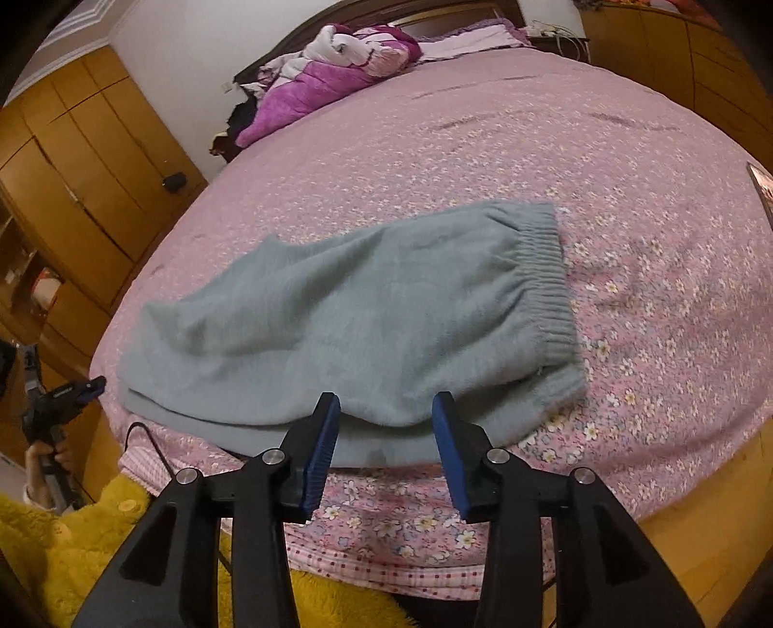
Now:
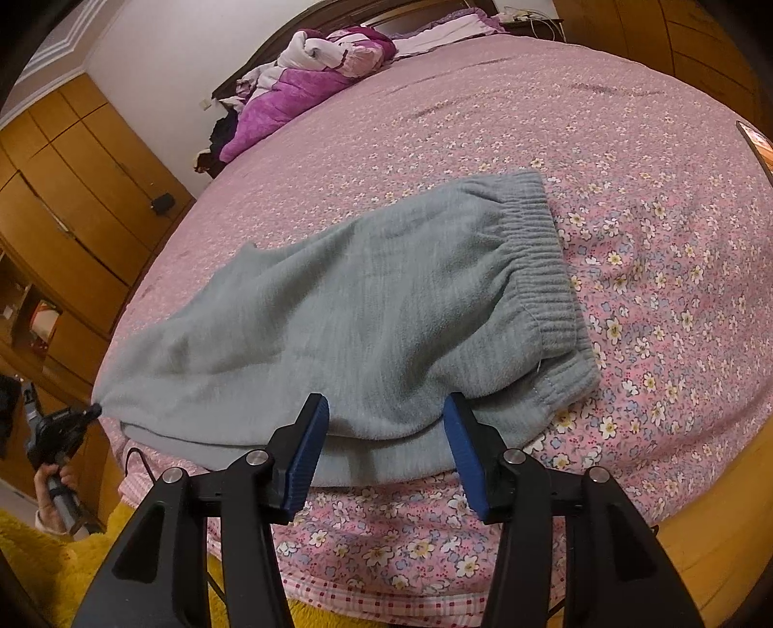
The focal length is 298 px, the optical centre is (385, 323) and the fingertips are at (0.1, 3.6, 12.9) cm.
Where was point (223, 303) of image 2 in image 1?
[246, 290]
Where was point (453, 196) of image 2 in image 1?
[477, 221]
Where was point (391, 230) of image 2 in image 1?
[417, 243]
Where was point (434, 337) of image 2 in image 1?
[452, 338]
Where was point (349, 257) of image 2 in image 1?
[375, 262]
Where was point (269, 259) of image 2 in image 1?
[294, 254]
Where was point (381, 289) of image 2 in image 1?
[406, 294]
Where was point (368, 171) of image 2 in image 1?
[393, 178]
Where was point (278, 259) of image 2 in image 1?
[304, 255]
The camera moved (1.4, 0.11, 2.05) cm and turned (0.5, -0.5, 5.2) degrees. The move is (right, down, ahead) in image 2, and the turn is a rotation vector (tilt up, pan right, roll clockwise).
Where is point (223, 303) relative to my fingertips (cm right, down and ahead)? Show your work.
In image 1: (246, 290)
Lens distortion: too large to triangulate
Depth ≈ 22.3 cm
Right of the camera ≈ -13.6 cm
Down from the camera ≈ -1.7 cm
Offset = (right, down, depth) - fingertips = (-13.6, -1.7, 22.3) - (0.1, 3.6, 12.9) = (-13.7, -5.3, 9.4) cm
If I closed now, would that point be between the fingertips? no
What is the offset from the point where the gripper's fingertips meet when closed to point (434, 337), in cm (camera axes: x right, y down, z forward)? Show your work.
In image 1: (452, 338)
Lens distortion: small
Without the rotation = (452, 338) rotated by (-0.5, 0.5, -5.2) degrees = (456, 334)
Shift in x = 456 - 434 = 22 px
Pixels from centre = 456 - 385 = 71 px
Depth = (focal length · move right - pixels from centre · move ahead) / shift = (298 · 1.4 - 71 · 2.05) / 22 = (417.2 - 145.55) / 22 = 271.65 / 22 = 12.3 cm
Right of the camera = (x - centre x) · depth / focal length = (434 - 385) · 12.3 / 298 = 2.0 cm
Down from the camera = (y - centre y) · depth / focal length = (337 - 323) · 12.3 / 298 = 0.6 cm
Offset = (right, down, depth) - fingertips = (2.0, 0.6, 12.3) - (0.1, 3.6, 12.9) = (1.9, -3.0, -0.6) cm
If I closed now, would that point be between the fingertips? no
